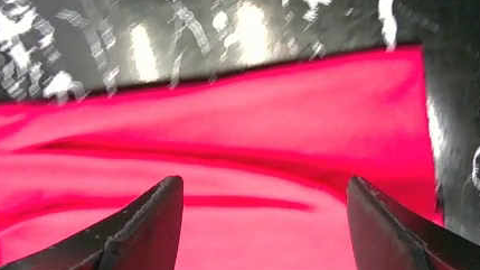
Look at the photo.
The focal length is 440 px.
fingers to the red cloth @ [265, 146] forward along the gripper's pointing direction - 0.085 metres
